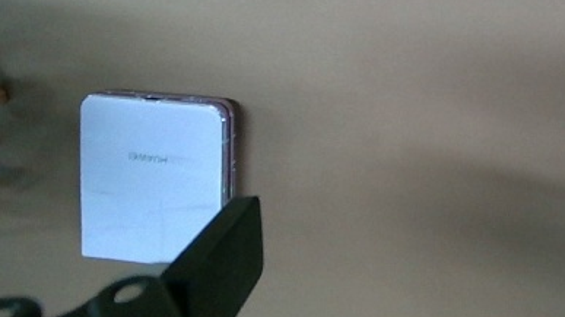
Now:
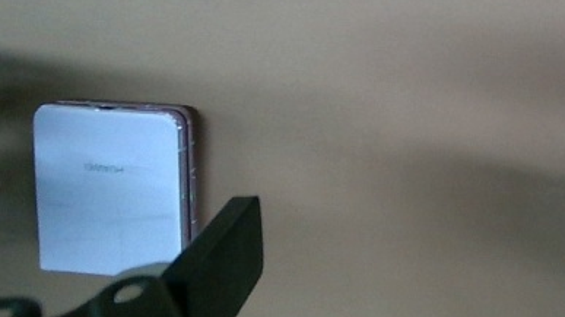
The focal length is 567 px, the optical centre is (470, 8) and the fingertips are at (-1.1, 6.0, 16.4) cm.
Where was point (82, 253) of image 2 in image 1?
[123, 241]
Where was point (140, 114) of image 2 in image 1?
[185, 106]
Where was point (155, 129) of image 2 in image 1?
[199, 120]
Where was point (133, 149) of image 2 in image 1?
[177, 140]
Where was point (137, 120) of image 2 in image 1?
[183, 111]
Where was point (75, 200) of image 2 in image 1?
[118, 189]
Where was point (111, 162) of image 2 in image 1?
[156, 152]
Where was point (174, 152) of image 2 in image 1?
[217, 144]
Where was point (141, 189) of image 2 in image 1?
[183, 179]
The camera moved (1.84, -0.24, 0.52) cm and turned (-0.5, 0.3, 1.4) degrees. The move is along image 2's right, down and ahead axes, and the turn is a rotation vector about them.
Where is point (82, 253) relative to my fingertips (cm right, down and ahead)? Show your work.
Match in image 1: (123, 241)
Lens distortion: small
Corrected for the turn = (123, 241) rotated by (0.5, -0.3, -1.4) degrees = (126, 244)
Shift in x = 126 - 82 = 44 px
Pixels from centre = 126 - 470 = -344 px
Depth = (focal length * move right - pixels from centre * move ahead) / shift = (567 * 1.84 - (-344) * 0.52) / 44 = (1043.28 - (-178.88)) / 44 = 1222.16 / 44 = 27.8 cm
Right of the camera ~ -19.3 cm
Down from the camera ~ 12.1 cm
Offset = (right, down, depth) - fingertips = (-19.3, 12.1, 27.8) - (-1.1, 6.0, 16.4) = (-18.2, 6.1, 11.4) cm
Would the fingertips close on that exact spot? no
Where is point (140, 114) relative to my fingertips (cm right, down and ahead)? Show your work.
Match in image 1: (185, 106)
Lens distortion: small
Corrected for the turn = (185, 106) rotated by (0.5, -0.3, -1.4) degrees = (184, 108)
Shift in x = 184 - 140 = 44 px
Pixels from centre = 184 - 470 = -286 px
Depth = (focal length * move right - pixels from centre * move ahead) / shift = (567 * 1.84 - (-286) * 0.52) / 44 = (1043.28 - (-148.72)) / 44 = 1192 / 44 = 27.1 cm
Right of the camera ~ -16.0 cm
Down from the camera ~ 5.1 cm
Offset = (right, down, depth) - fingertips = (-16.0, 5.1, 27.1) - (-1.1, 6.0, 16.4) = (-14.9, -0.9, 10.7) cm
Would the fingertips close on that exact spot? no
